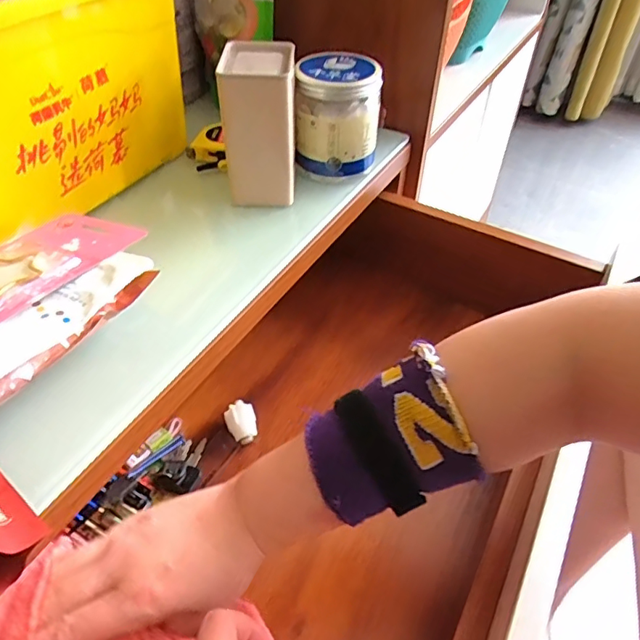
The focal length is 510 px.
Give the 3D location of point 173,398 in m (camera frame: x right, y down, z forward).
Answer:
(-0.106, 0.057, 0.372)

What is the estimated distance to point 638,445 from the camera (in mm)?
265

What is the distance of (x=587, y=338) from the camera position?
0.827 feet

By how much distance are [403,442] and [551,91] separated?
1497mm

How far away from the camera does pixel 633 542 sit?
1.792 ft

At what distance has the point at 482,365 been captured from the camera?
280 millimetres

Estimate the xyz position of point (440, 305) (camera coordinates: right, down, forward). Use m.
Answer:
(0.154, -0.019, 0.658)

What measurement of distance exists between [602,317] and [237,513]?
0.749 feet

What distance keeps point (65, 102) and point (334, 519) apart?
37.3cm

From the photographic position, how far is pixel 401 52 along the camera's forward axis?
572mm

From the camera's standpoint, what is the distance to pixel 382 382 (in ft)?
1.018

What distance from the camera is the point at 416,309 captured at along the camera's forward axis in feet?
2.219

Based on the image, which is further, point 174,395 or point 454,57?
point 454,57

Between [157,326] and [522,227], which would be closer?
[157,326]

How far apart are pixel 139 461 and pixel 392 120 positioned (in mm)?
484

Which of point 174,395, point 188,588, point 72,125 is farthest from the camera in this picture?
point 72,125

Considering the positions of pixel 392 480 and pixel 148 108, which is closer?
pixel 392 480

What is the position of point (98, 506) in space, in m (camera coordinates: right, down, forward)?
(-0.195, 0.164, 0.451)

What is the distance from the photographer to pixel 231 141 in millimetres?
449

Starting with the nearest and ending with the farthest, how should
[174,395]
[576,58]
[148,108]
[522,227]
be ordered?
1. [174,395]
2. [148,108]
3. [576,58]
4. [522,227]

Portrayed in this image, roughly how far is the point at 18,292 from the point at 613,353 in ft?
1.079

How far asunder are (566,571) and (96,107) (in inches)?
28.74

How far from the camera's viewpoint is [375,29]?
57.3 centimetres
